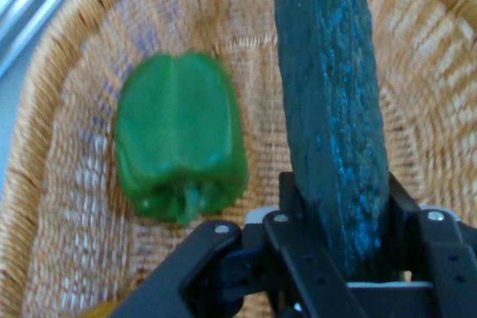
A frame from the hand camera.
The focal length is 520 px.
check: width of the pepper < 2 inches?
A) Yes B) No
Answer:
B
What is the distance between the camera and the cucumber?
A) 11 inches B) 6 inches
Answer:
B
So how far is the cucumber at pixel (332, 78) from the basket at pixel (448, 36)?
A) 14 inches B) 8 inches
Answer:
B
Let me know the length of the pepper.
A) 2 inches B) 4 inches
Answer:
B
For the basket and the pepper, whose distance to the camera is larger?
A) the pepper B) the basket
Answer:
B
